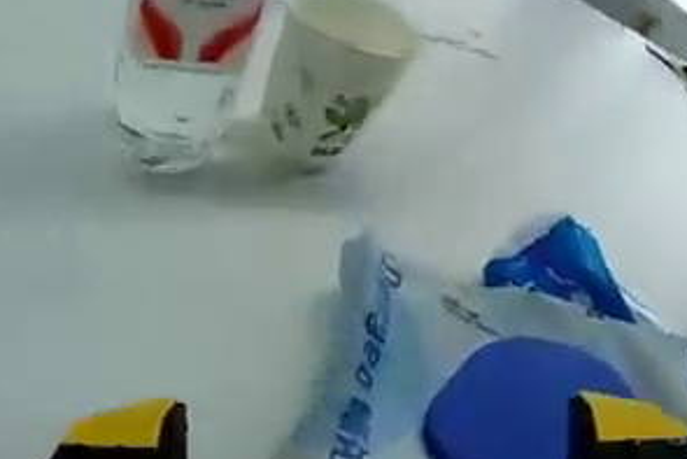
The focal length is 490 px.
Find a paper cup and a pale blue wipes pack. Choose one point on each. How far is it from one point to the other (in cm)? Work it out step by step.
Paper cup: at (345, 52), depth ≈ 20.2 cm
Pale blue wipes pack: at (406, 327), depth ≈ 19.3 cm
Offset across the image ≈ 11.6 cm
Depth offset = 20.2 − 19.3 = 0.9 cm
Distance = √(offset across the image² + depth offset²) = √(11.6² + 0.9²) = 11.6 cm
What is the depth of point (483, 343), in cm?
20.5
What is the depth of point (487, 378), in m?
0.190
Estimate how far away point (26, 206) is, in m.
0.167
